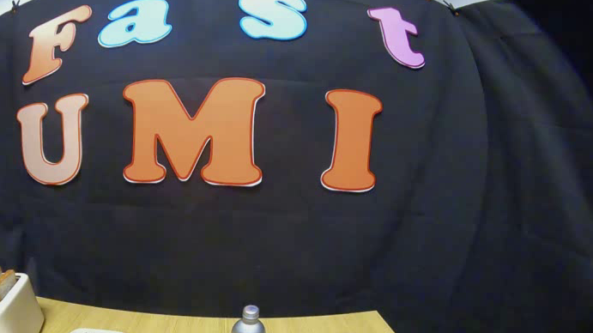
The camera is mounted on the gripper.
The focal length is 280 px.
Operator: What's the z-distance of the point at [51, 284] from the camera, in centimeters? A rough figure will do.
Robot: Seen from the camera, the point at [51, 284] lies at a depth of 57 cm.
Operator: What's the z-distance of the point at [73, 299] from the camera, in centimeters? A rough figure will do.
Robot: Seen from the camera, the point at [73, 299] lies at a depth of 58 cm.
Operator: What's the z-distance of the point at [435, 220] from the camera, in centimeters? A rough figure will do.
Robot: Seen from the camera, the point at [435, 220] lies at a depth of 79 cm.
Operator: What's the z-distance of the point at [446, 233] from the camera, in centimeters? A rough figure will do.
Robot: Seen from the camera, the point at [446, 233] lies at a depth of 80 cm.
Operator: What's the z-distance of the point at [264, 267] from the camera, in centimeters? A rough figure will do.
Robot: Seen from the camera, the point at [264, 267] lies at a depth of 69 cm.
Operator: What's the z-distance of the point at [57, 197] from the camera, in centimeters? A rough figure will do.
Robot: Seen from the camera, the point at [57, 197] lies at a depth of 57 cm.
